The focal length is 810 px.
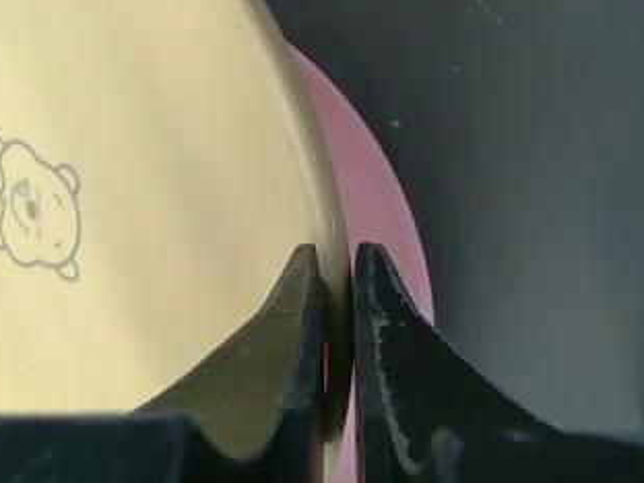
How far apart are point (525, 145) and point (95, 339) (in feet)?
0.402

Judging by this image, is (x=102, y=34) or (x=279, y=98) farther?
(x=102, y=34)

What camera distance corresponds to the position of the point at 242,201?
0.521 feet

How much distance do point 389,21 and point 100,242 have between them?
4.11 inches

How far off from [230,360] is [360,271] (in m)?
0.038

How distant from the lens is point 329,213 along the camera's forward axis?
0.428ft

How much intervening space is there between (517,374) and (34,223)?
13.6 centimetres

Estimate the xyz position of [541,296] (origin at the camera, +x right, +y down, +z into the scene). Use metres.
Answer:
(0.062, 0.015, 0.226)

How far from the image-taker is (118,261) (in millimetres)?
182

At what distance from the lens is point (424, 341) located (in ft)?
0.324

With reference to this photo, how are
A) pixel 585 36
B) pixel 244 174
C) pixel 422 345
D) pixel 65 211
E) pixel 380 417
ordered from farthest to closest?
pixel 585 36, pixel 65 211, pixel 244 174, pixel 422 345, pixel 380 417

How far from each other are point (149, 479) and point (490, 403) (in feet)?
0.173

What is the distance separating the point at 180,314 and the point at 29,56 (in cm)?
6.4

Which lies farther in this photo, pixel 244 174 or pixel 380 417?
pixel 244 174

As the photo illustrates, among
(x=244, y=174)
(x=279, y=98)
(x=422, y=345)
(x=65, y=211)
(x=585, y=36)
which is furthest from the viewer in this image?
(x=585, y=36)

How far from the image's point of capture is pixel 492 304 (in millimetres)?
232

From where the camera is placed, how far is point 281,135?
0.147 meters

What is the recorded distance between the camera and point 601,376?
0.734 ft

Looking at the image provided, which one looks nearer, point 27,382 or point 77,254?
point 77,254

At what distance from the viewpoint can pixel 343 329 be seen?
0.341 feet

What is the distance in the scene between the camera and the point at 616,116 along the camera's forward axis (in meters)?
0.211

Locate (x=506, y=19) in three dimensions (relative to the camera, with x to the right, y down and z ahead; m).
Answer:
(0.051, -0.061, 0.217)

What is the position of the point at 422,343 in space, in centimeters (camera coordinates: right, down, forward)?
(1.2, 1.2, 9.8)
